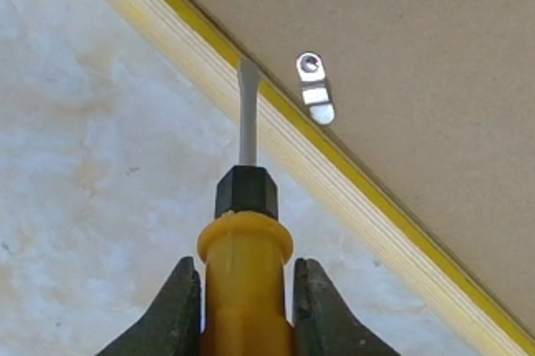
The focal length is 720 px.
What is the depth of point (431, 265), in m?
0.240
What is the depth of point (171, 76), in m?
0.248
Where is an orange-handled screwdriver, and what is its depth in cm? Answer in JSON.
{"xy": [249, 336], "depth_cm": 11.8}
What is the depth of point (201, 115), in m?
0.254
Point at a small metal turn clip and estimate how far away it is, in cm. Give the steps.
Pixel: (312, 86)
Opposite edges: (305, 53), (324, 125)
Apparent span = sqrt((324 - 305)^2 + (125 - 53)^2) = 74 px
True span: about 2.4 cm
Depth = focal length * true span / apparent span = 720 * 2.4 / 74 = 23.4 cm
